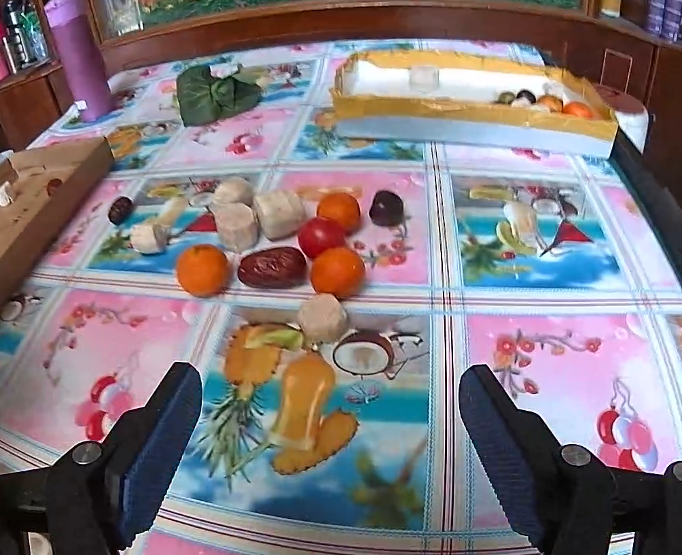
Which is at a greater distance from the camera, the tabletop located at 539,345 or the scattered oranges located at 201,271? The scattered oranges, it's more distant.
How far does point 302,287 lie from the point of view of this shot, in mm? Point 302,287 sits about 270 millimeters away.
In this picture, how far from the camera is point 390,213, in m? 0.295 meters from the camera.
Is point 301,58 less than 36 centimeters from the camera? no
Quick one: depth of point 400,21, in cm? It's about 113.0 centimeters away.
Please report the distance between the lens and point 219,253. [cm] Estimated at 26.5 centimeters.
